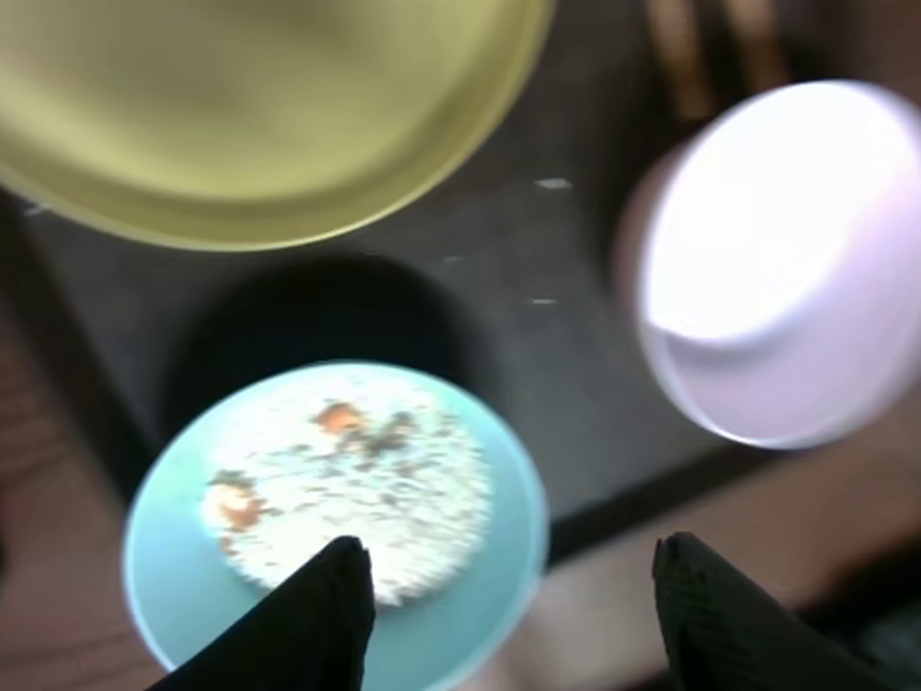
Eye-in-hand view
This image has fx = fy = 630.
In the wrist view, the vertical jog that puts the tool tip in line with the light-blue bowl seen at column 436, row 636 is 115 millimeters down.
Measured sideways from the fingers, the position of the light-blue bowl seen at column 436, row 636 is 24 millimeters to the left.
